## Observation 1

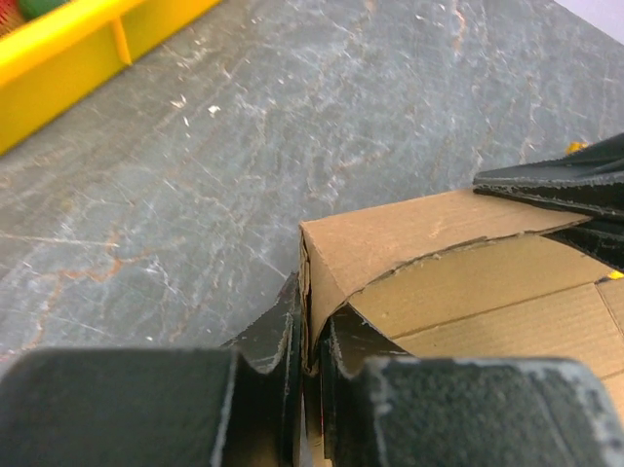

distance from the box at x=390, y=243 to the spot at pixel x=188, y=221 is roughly 15.7 cm
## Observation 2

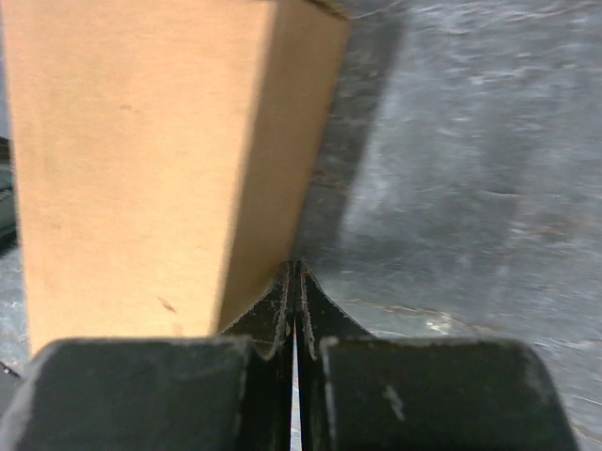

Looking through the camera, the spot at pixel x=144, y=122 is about 9.6 cm away.
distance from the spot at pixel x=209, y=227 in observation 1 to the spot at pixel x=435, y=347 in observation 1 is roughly 14.6 cm
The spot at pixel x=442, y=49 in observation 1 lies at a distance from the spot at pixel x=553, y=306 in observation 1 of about 28.1 cm.
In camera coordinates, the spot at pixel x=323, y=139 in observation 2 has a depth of 13.3 cm.
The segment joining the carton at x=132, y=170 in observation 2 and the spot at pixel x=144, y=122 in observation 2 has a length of 1.5 cm.
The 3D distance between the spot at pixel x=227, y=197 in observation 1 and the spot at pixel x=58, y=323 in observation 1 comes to 11.3 cm.
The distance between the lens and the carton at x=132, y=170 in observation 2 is 10.3 cm.
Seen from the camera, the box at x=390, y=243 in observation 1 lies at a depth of 10.8 cm.
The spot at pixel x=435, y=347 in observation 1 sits 20.0 cm from the camera.
